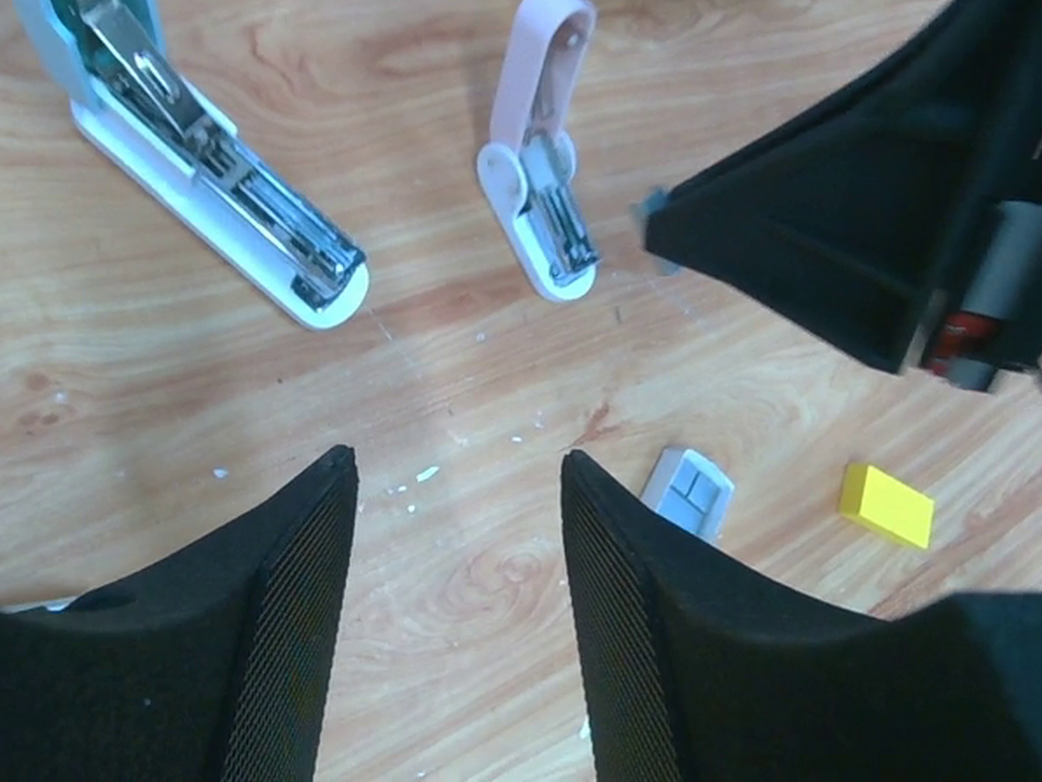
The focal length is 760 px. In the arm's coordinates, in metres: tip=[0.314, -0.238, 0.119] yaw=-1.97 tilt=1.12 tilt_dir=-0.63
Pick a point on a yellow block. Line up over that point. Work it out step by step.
Yellow block: pixel (885, 506)
Spot straight below the gripper: (314, 482)
Offset right in the picture: about 0.268 m
Offset up in the picture: about -0.001 m
Picture right, in the arm's axes = (cos(yaw), sin(yaw)) = (cos(-1.97), sin(-1.97)) = (-0.389, -0.921)
Picture up, in the arm's axes = (-sin(yaw), cos(yaw)) = (0.921, -0.389)
Move = offset right * picture right + offset up * picture up = 0.268 * (-0.389, -0.921) + (-0.001) * (0.921, -0.389) = (-0.105, -0.246) m
New position = tip + move = (0.314, -0.238) + (-0.105, -0.246) = (0.209, -0.484) m
Length of the move = sqrt((-0.105)^2 + (-0.246)^2) = 0.267 m
Lined up to begin with (within 0.02 m)? 0.267 >= 0.02, so no
